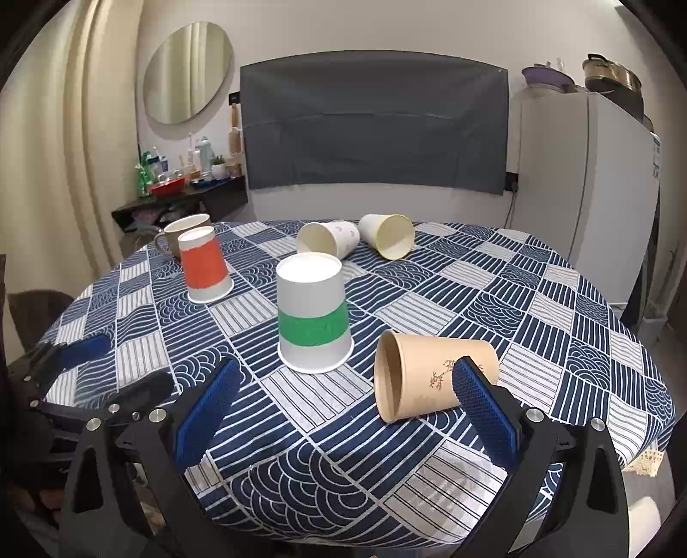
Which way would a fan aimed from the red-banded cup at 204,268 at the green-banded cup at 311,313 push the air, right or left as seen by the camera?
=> Right.
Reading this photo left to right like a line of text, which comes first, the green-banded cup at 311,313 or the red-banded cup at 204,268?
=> The red-banded cup.
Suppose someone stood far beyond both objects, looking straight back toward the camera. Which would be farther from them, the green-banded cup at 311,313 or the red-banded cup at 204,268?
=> The green-banded cup.
